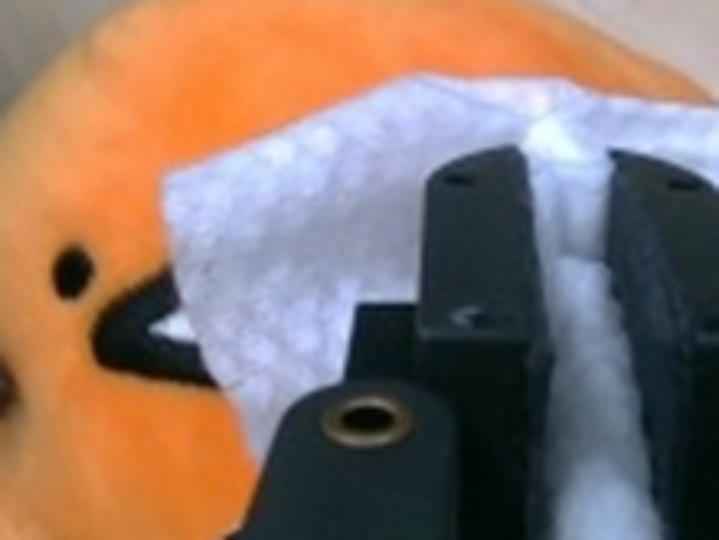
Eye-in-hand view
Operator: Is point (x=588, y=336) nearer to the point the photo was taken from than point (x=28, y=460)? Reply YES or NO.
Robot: YES.
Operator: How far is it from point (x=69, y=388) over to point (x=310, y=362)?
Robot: 3.2 cm.
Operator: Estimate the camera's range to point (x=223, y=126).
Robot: 13.5 cm.
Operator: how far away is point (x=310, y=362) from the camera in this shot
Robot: 10.8 cm.
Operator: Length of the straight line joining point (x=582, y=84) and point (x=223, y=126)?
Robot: 4.4 cm.
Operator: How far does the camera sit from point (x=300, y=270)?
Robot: 10.6 cm.
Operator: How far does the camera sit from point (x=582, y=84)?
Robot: 11.8 cm.
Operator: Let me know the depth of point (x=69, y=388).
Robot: 12.5 cm.
